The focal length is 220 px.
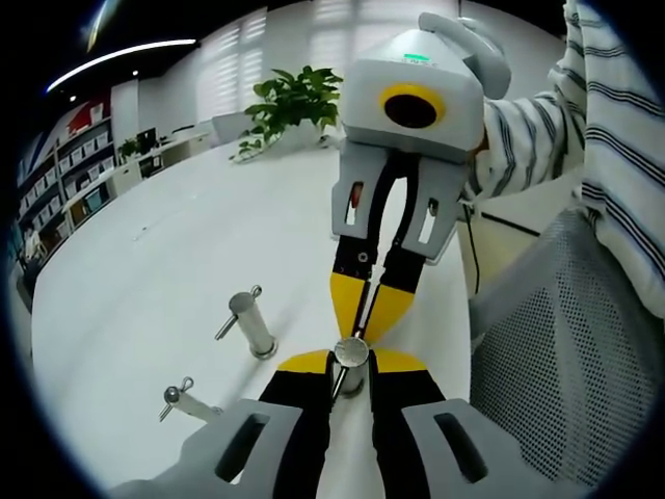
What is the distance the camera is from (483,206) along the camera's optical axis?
2131 mm

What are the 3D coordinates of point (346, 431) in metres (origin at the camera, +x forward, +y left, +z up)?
(0.123, 0.001, -0.130)

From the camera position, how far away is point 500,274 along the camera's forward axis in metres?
0.203

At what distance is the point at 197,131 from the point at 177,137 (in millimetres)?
384

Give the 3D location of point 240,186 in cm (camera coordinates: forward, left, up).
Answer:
(47.2, 25.9, 16.5)

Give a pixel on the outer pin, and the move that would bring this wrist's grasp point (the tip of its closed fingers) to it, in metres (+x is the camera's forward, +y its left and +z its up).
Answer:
(192, 403), offset (-0.029, 0.099, -0.034)

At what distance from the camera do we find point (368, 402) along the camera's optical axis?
0.469ft

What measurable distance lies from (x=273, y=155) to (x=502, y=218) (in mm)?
2511

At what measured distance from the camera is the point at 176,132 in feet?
7.303

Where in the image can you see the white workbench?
[156,260]

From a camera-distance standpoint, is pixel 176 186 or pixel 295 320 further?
pixel 176 186

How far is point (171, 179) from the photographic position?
57.4 centimetres

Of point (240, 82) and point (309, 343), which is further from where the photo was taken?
point (240, 82)

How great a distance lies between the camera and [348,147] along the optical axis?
12.5 centimetres

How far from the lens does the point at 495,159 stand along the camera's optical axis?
14.1 cm

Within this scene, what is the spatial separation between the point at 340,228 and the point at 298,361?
0.077m

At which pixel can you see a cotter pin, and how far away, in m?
(256, 292), 0.150 m

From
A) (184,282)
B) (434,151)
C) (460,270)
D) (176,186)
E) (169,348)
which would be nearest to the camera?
(434,151)

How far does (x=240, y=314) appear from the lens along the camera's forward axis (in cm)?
12.9

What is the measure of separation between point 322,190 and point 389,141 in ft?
1.166
